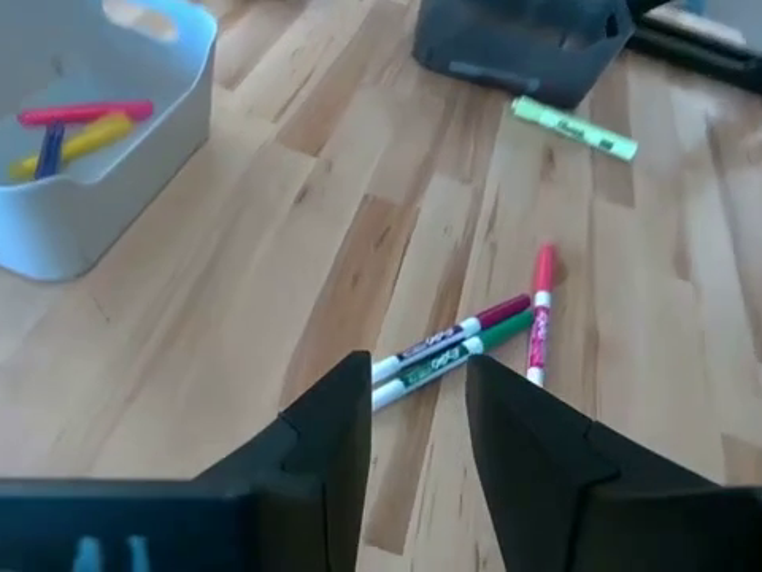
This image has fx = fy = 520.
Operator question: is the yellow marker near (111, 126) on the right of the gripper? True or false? false
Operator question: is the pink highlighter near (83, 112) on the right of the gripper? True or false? false
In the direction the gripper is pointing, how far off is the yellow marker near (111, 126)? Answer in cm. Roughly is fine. ~28 cm
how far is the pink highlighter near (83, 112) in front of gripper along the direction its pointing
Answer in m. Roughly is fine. ~0.29 m
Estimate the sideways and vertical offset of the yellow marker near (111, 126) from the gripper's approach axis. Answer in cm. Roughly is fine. 20 cm to the left; 4 cm up
